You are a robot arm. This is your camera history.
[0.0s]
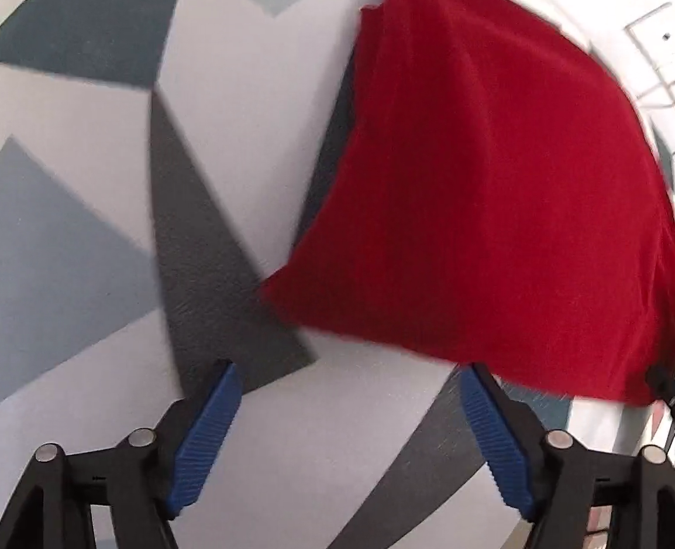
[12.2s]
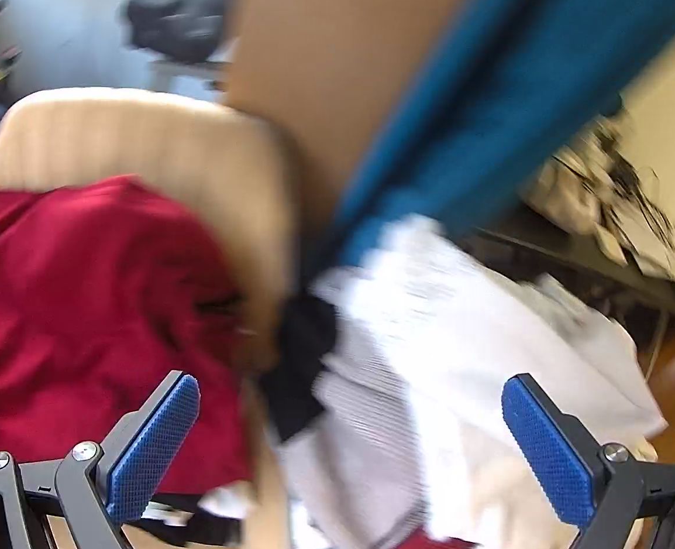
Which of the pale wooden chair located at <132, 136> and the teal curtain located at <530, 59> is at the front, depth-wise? The teal curtain.
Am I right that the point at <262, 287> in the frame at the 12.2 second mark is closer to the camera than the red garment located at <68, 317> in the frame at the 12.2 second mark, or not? No.
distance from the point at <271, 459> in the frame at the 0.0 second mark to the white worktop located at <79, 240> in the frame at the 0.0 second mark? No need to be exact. 11 centimetres.
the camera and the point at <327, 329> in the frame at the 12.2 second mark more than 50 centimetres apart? No.
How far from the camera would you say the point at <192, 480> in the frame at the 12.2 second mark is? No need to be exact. 26 centimetres.
